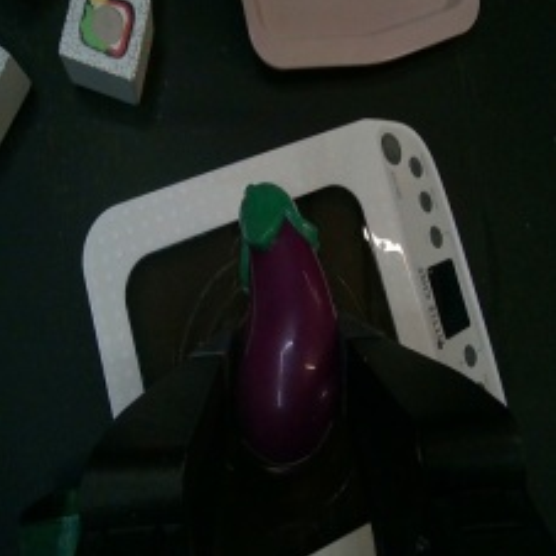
The camera sees the spot at pixel (360, 308) at a depth of 183 millimetres.
The actual distance between the spot at pixel (188, 89) and the spot at pixel (380, 232) is close to 117 millimetres.
Of the spot at pixel (210, 57) and the spot at pixel (156, 269), the lower depth value goes to the spot at pixel (156, 269).
